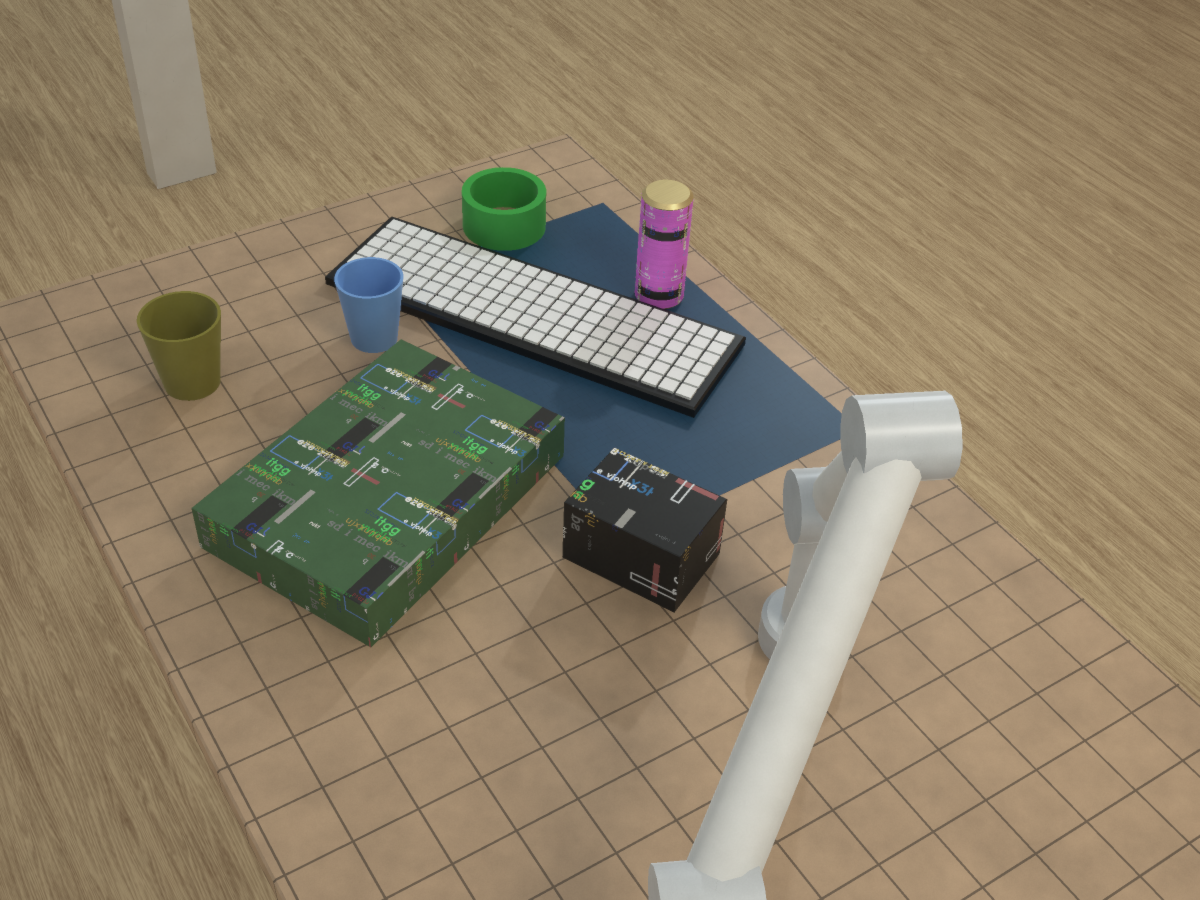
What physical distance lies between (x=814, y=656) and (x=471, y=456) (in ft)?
1.624

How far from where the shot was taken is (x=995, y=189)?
332.3cm

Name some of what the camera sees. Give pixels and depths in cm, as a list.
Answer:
- cup [189,357]: 137.0 cm
- can [663,243]: 148.5 cm

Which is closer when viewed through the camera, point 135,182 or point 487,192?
point 487,192

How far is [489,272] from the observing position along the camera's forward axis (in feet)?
5.106

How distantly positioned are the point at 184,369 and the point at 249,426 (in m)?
0.081

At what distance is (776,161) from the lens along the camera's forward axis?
337.2 centimetres

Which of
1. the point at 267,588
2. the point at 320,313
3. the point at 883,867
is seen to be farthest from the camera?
the point at 320,313

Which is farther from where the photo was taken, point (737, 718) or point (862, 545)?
point (737, 718)

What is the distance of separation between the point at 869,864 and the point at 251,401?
28.83 inches

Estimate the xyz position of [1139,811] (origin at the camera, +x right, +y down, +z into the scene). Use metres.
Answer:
(0.417, 0.279, 1.119)

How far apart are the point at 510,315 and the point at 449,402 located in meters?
0.186

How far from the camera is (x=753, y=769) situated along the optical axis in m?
0.875

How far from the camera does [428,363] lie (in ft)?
4.563

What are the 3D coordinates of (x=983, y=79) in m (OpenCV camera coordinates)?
(0.977, -0.944, 3.692)

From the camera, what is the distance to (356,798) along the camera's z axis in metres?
1.100

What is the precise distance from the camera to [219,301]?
1530 millimetres

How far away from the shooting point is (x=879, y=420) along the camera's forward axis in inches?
36.00
